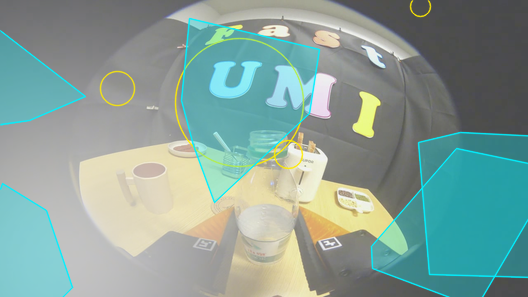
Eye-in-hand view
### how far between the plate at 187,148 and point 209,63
The vector from the plate at 187,148 to point 209,63 has a length of 28.1 inches.

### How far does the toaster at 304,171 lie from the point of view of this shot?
The toaster at 304,171 has a depth from the camera of 12.9 inches.

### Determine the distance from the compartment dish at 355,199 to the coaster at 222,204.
Measured point to point, the compartment dish at 355,199 and the coaster at 222,204 are 16.9 inches apart.

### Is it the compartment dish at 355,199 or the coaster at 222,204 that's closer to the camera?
In the comparison between the compartment dish at 355,199 and the coaster at 222,204, the closer to the camera is the coaster.

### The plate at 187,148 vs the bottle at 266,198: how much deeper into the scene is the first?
Seen from the camera, the plate at 187,148 lies further off than the bottle at 266,198 by about 19.2 inches.

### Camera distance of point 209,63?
From the viewpoint of this photo, point 209,63 is 26.7 inches away.

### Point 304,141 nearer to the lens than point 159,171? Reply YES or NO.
NO

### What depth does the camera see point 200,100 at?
Relative to the camera, point 200,100 sits at a depth of 29.3 inches.

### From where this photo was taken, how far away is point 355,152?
From the lens, point 355,152 is about 24.5 inches away.

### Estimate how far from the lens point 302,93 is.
Seen from the camera, point 302,93 lies at a depth of 24.2 inches.

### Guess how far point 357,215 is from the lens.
The z-distance from the camera to point 357,215 is 12.0 inches.

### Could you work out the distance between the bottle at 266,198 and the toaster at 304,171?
distance from the bottle at 266,198 to the toaster at 304,171 is roughly 9.8 inches

